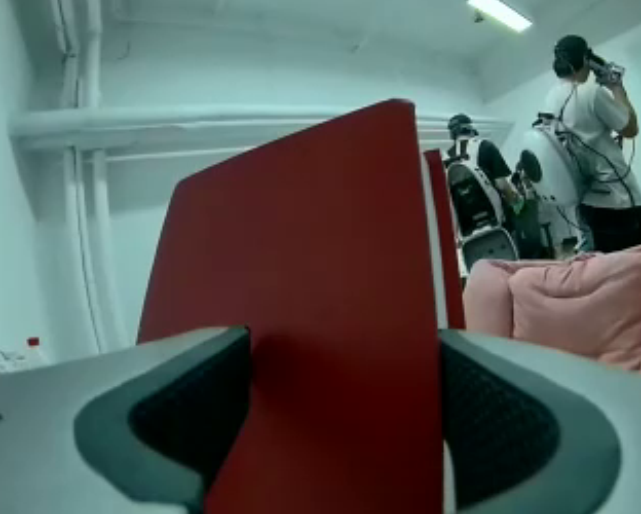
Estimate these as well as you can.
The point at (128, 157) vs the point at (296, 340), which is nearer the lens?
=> the point at (296, 340)
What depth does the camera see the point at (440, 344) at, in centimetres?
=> around 8 centimeters
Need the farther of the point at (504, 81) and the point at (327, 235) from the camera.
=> the point at (504, 81)
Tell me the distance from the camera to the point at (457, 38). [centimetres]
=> around 321 centimeters
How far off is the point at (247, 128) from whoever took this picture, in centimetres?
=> around 211 centimeters
